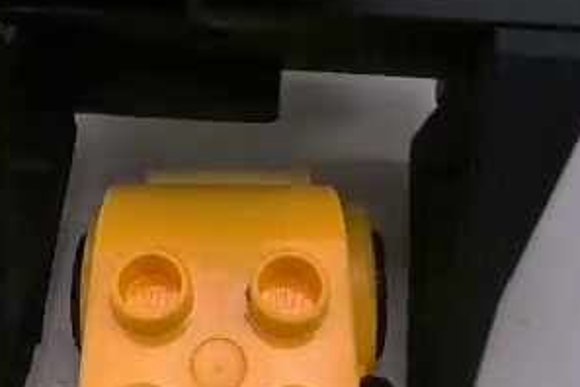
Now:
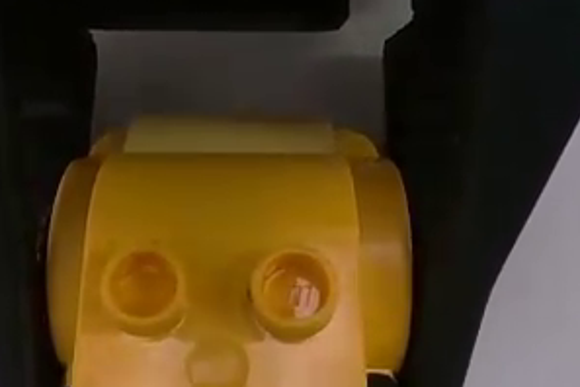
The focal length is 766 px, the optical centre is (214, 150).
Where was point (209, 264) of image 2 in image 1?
moved
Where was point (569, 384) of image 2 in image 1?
out of view
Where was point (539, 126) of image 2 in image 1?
moved
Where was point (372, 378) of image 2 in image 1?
on the gripper
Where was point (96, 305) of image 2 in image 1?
moved
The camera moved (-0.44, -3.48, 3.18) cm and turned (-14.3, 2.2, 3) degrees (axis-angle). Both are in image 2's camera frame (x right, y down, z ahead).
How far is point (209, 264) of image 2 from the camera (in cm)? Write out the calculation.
Match in image 1: it moved, so can't triangulate
Depth ≈ 9.3 cm
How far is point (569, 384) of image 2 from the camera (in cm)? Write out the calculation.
Match in image 1: out of view, so can't triangulate
Depth ≈ 13.5 cm
